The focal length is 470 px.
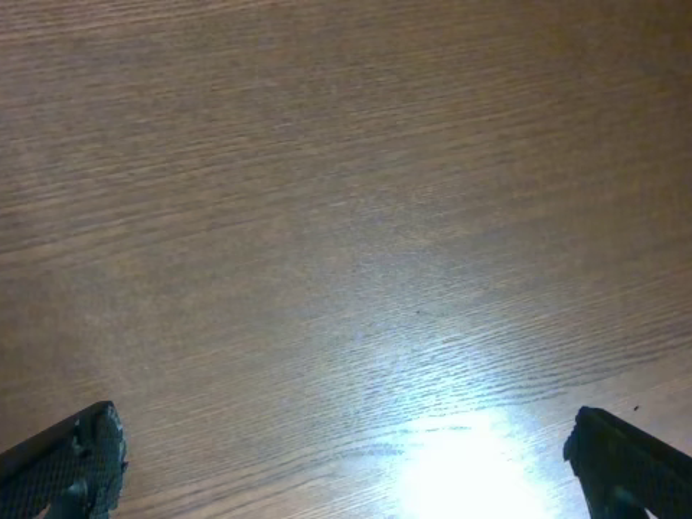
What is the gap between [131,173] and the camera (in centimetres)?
23.4

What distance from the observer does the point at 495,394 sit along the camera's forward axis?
31.6cm

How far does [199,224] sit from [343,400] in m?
0.136

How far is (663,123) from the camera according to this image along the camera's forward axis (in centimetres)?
31.0

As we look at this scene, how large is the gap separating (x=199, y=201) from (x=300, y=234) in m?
0.056

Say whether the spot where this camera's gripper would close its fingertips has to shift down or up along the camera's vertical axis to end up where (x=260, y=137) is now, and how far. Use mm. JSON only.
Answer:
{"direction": "up", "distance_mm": 99}

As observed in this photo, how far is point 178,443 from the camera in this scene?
26.7 centimetres

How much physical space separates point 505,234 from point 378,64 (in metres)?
0.129

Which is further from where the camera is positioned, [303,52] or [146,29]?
[303,52]

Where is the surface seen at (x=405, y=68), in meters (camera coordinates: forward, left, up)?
(0.259, -0.033, 0.106)

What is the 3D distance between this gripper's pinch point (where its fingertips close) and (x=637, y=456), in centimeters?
5.1

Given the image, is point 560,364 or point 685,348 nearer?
point 560,364

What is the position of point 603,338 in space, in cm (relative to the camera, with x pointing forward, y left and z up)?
(33.1, -18.3, -5.6)

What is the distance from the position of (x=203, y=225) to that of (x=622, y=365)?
30.8cm

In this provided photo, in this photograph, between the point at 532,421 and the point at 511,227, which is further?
the point at 532,421

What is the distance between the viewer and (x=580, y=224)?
12.11 inches

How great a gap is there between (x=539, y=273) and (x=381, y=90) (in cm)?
15.7

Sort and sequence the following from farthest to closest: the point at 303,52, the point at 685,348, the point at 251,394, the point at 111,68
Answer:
the point at 685,348, the point at 251,394, the point at 303,52, the point at 111,68

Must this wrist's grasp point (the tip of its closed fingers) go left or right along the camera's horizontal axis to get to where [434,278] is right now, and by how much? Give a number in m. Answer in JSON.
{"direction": "right", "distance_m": 0.055}

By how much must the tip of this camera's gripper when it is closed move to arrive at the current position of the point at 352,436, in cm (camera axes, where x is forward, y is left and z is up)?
(19.9, -0.4, -7.7)

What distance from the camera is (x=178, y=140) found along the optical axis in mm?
236

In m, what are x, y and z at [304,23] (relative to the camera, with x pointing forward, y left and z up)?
(0.241, 0.021, 0.122)

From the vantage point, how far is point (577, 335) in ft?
1.065

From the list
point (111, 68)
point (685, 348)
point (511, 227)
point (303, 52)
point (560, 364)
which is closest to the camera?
point (111, 68)

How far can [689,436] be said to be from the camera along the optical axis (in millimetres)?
374

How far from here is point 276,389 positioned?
0.276m

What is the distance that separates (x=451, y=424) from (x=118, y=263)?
0.228m
